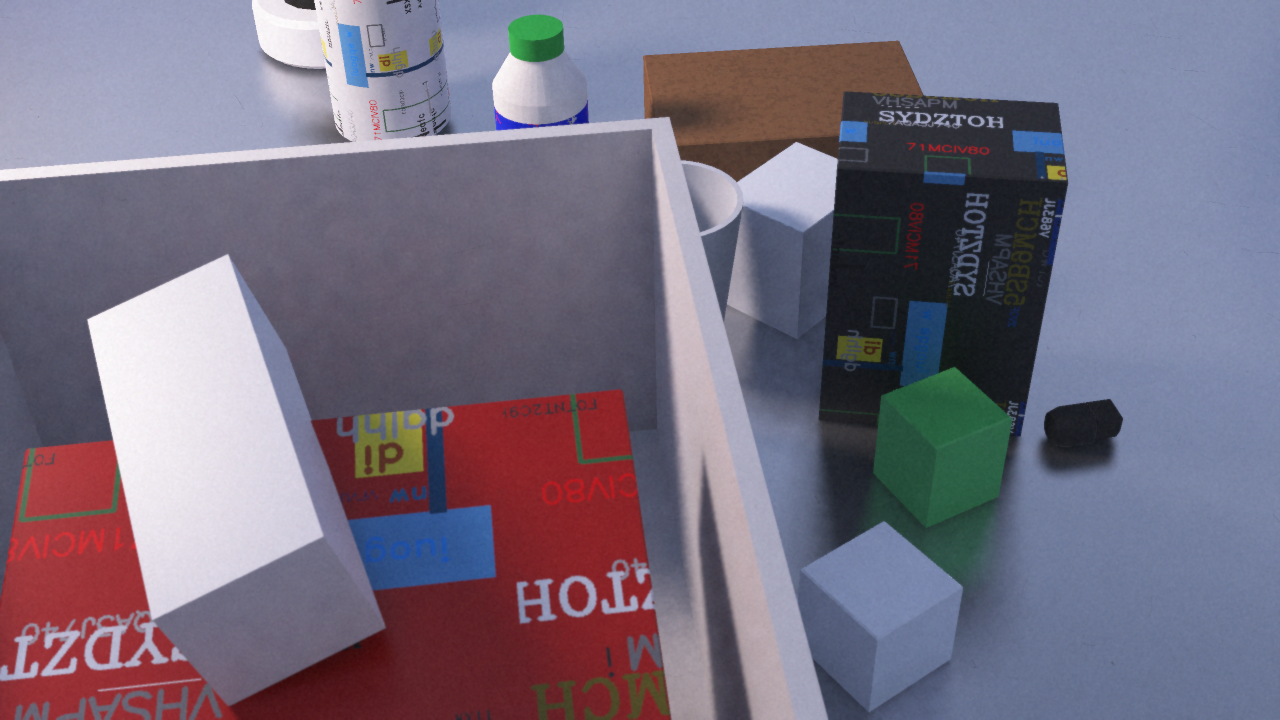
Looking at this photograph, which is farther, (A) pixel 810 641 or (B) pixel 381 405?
(B) pixel 381 405

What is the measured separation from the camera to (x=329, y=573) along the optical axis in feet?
1.479

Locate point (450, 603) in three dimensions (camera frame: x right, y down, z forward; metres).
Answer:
(-0.062, 0.079, 0.493)

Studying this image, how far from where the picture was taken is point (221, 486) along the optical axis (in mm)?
463

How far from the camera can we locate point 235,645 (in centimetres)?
45.5

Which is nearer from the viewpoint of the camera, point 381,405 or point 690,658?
point 690,658

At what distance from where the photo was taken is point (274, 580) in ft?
1.455

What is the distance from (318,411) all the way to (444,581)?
0.224 m

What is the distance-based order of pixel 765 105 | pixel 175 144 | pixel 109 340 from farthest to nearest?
pixel 175 144 > pixel 765 105 > pixel 109 340

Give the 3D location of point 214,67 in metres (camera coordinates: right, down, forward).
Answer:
(-0.288, -0.198, 1.028)

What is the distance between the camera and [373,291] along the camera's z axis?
662 millimetres

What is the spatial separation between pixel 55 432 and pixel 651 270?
28.1cm

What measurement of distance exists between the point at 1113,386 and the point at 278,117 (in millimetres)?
544

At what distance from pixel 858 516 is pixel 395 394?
21.9 cm

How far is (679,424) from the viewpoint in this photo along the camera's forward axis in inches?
24.59

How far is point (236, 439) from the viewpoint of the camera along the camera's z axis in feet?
1.559

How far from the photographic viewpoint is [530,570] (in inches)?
19.73
